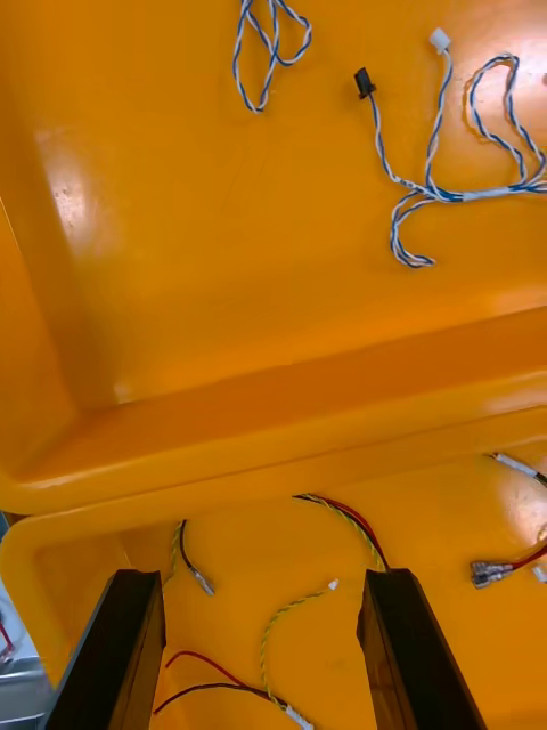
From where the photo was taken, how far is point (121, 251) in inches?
8.56

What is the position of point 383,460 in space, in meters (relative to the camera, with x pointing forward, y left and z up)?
(0.175, -0.047, -0.037)

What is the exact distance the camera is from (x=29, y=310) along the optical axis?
21.9 cm

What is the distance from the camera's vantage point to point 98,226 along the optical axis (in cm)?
21.4

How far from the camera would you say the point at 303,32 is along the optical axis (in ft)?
0.620

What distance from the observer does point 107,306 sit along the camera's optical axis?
0.225 metres

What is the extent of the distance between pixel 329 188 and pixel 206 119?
63mm

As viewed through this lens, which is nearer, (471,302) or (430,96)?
(430,96)

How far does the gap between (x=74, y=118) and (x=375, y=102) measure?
0.135 m

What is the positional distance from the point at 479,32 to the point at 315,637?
327 millimetres

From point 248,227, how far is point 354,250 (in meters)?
0.052

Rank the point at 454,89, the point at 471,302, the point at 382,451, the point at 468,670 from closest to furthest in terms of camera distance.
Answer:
1. the point at 382,451
2. the point at 454,89
3. the point at 471,302
4. the point at 468,670

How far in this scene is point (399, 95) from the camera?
196 millimetres

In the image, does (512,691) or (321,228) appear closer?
(321,228)

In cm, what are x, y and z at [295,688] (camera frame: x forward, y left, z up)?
(28.7, -2.1, -20.9)

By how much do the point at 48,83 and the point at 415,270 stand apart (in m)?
0.188

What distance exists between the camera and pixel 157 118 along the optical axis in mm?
201

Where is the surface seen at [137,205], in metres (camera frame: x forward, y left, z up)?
(0.211, 0.060, 0.075)

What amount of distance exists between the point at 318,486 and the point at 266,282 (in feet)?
0.328

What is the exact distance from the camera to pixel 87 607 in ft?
0.709

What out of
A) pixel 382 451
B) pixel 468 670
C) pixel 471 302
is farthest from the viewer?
pixel 468 670

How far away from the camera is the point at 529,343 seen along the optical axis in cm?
18.7

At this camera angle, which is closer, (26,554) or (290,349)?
(26,554)
